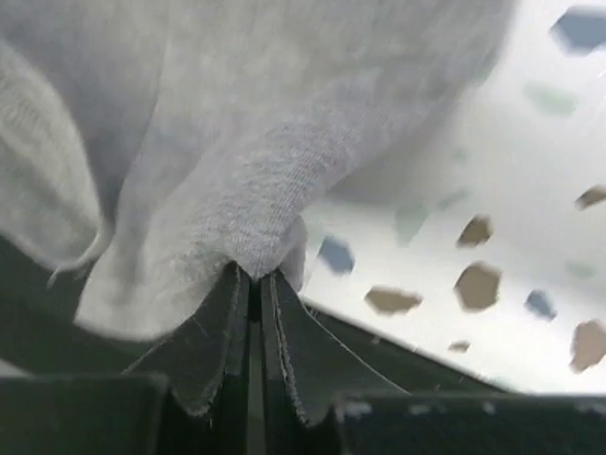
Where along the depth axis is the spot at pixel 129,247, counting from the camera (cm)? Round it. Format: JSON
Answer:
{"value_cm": 20}
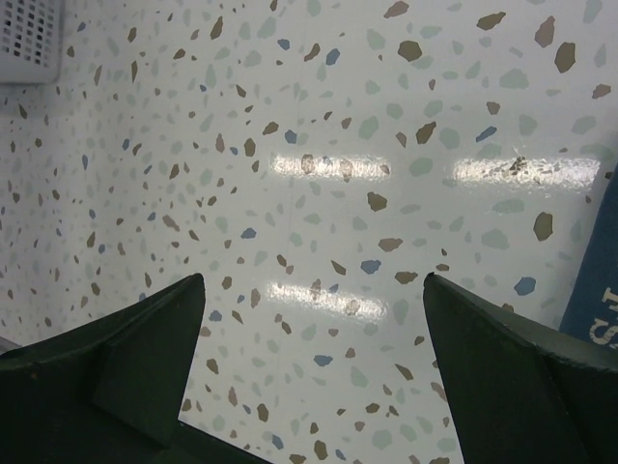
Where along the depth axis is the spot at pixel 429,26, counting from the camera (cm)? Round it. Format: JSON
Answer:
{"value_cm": 31}
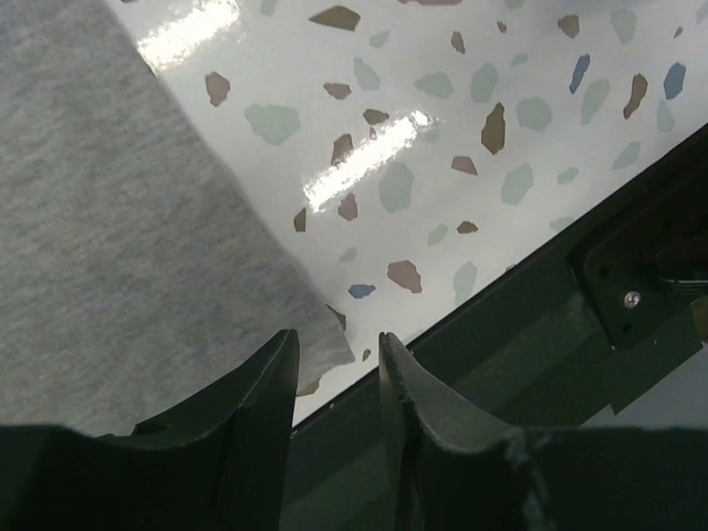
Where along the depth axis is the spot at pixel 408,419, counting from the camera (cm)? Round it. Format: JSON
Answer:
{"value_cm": 8}
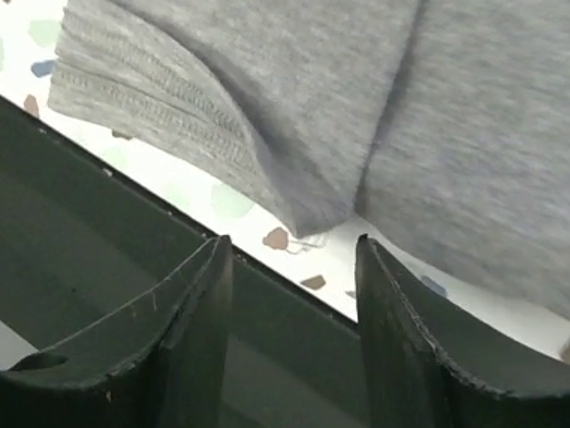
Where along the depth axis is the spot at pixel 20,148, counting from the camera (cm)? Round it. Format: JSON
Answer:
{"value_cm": 25}
